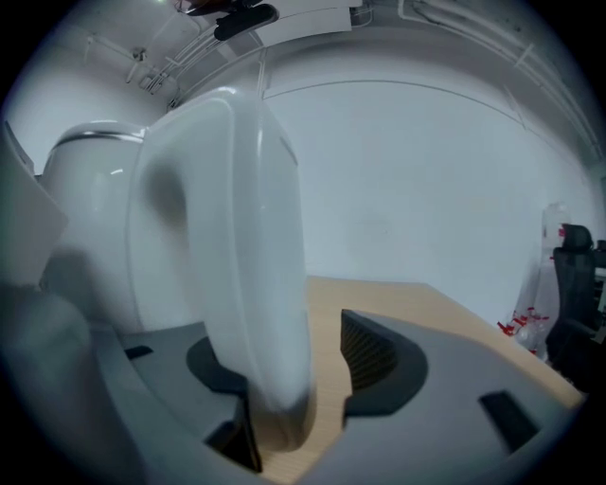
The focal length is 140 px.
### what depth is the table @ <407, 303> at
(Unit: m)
0.417

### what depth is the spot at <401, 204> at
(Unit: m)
0.622

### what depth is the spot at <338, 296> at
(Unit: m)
0.523

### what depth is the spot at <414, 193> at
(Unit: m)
0.599

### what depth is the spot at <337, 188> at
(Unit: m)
0.715

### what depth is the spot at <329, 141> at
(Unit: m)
0.718

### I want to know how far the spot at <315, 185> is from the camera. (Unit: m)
0.749

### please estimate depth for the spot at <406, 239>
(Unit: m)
0.619

